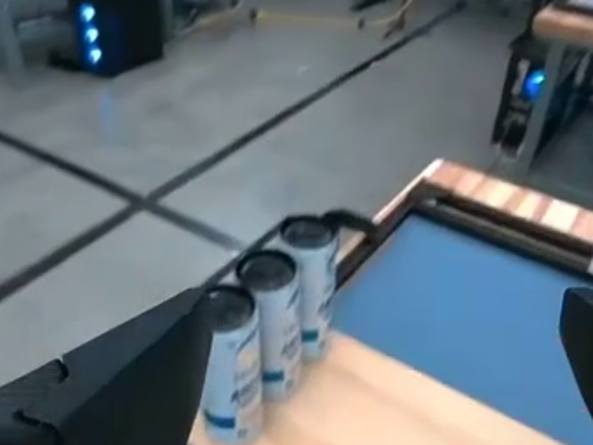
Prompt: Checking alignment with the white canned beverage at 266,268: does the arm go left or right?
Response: left

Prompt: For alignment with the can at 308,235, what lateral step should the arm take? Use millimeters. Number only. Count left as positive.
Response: 37

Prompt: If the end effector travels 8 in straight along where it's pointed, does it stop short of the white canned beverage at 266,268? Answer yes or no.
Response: Yes

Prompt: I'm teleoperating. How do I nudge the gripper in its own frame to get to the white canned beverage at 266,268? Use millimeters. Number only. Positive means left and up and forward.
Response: (72, -159, 358)

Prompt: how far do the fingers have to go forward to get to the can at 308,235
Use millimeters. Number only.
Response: 411

